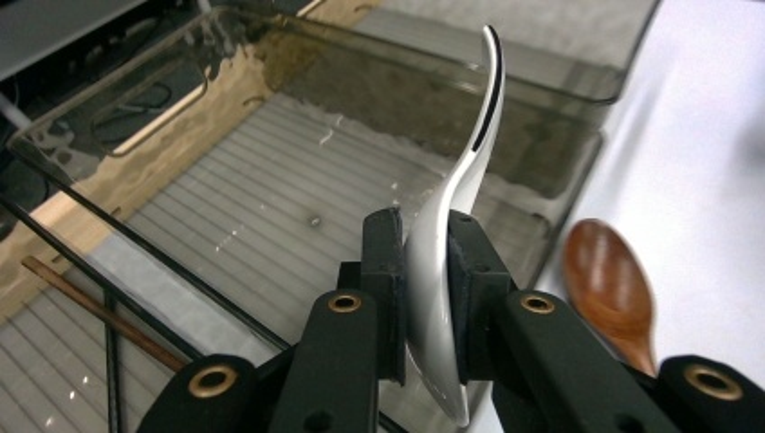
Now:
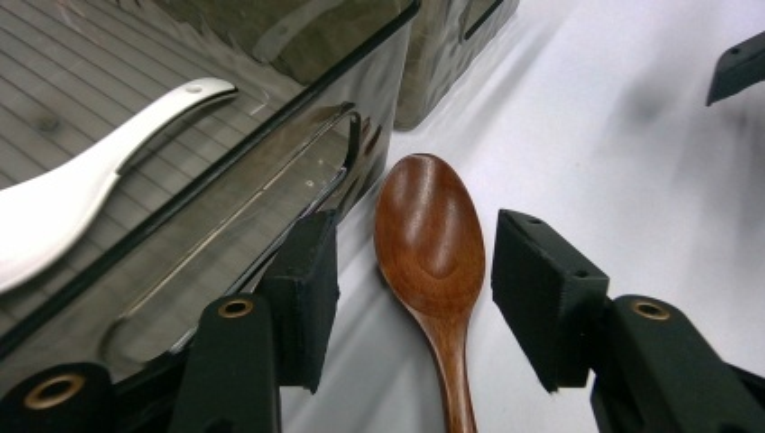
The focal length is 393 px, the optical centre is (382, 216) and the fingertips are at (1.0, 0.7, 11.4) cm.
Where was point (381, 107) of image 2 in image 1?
[574, 197]
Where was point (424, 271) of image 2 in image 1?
[609, 308]
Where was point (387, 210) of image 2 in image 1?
[574, 268]
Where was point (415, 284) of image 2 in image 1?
[603, 317]
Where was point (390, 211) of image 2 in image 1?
[577, 270]
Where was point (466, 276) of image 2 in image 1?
[640, 309]
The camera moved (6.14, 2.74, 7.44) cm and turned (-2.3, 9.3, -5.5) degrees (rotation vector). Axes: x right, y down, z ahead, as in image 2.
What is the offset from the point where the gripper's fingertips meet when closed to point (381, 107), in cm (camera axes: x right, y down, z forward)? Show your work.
Same point in image 1: (574, 197)
Lens distortion: small
Without the rotation = (574, 197) rotated by (2.3, -9.3, 5.5) degrees = (502, 197)
Disparity in x = 502 - 381 = 121 px
Pixels from centre = 502 - 382 = 120 px
Depth = (focal length · move right - pixels from centre · move ahead) / disparity = (393 · 6.14 - 120 · 7.44) / 121 = (2413.02 - 892.8) / 121 = 1520.22 / 121 = 12.6 cm
Right of the camera = (x - centre x) · depth / focal length = (381 - 382) · 12.6 / 393 = 0.0 cm
Down from the camera = (y - centre y) · depth / focal length = (107 - 216) · 12.6 / 393 = -3.5 cm
From the fingertips = (right, down, depth) - fingertips = (0.0, -3.5, 12.6) - (1.0, 0.7, 11.4) = (-1.0, -4.2, 1.2) cm
Would closing now pinch that exact spot? no
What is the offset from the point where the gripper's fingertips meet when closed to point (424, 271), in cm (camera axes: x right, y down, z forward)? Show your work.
Same point in image 1: (609, 308)
Lens distortion: small
Without the rotation = (609, 308) rotated by (2.3, -9.3, 5.5) degrees = (521, 302)
Disparity in x = 521 - 424 = 97 px
Pixels from centre = 521 - 382 = 139 px
Depth = (focal length · move right - pixels from centre · move ahead) / disparity = (393 · 6.14 - 139 · 7.44) / 97 = (2413.02 - 1034.16) / 97 = 1378.86 / 97 = 14.2 cm
Right of the camera = (x - centre x) · depth / focal length = (424 - 382) · 14.2 / 393 = 1.5 cm
Down from the camera = (y - centre y) · depth / focal length = (271 - 216) · 14.2 / 393 = 2.0 cm
From the fingertips = (right, down, depth) - fingertips = (1.5, 2.0, 14.2) - (1.0, 0.7, 11.4) = (0.5, 1.3, 2.8) cm
Would closing now pinch that exact spot? no
